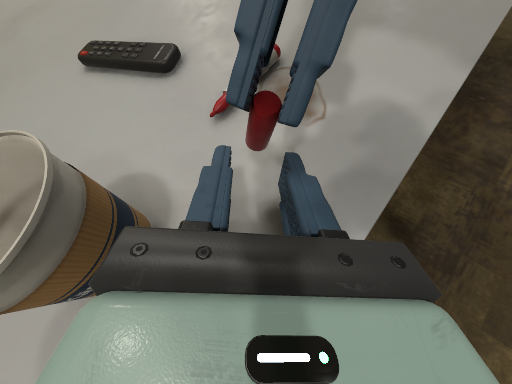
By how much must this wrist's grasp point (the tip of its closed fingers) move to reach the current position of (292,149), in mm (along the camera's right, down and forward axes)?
(36, -23, 52)

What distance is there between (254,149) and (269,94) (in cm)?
4.6

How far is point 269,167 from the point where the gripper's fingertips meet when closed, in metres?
0.051

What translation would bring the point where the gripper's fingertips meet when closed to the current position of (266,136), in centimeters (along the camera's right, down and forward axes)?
(0.7, -1.8, -1.5)

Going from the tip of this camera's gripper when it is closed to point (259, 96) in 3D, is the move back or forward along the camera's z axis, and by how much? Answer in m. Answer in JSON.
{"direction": "back", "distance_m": 0.036}

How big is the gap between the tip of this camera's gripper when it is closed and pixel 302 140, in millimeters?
78

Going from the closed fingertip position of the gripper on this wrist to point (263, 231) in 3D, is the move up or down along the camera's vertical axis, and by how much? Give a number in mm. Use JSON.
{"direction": "down", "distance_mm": 52}

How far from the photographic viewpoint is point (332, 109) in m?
0.216

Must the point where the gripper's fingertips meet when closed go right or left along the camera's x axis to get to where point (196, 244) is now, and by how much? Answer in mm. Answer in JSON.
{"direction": "left", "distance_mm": 18}

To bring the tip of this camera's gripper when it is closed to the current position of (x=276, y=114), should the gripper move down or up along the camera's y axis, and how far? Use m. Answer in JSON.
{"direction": "up", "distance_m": 0.024}

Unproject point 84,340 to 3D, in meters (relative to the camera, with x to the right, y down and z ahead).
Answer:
(-0.033, 0.029, 0.041)

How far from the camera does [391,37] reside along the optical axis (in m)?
0.243

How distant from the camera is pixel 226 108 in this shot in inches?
9.23

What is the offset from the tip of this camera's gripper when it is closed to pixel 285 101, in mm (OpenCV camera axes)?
(15, -26, -48)

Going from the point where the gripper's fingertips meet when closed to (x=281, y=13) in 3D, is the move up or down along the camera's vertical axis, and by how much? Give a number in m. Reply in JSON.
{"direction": "up", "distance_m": 0.073}

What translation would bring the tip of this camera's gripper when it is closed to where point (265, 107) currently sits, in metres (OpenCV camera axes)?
(0.005, -0.028, -0.037)

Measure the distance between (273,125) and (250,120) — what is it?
14mm

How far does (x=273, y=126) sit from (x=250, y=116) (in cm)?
1.5

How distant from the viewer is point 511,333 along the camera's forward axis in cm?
66.8

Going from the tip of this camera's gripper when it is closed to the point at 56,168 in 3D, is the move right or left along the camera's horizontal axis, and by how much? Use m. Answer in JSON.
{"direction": "left", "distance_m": 0.095}
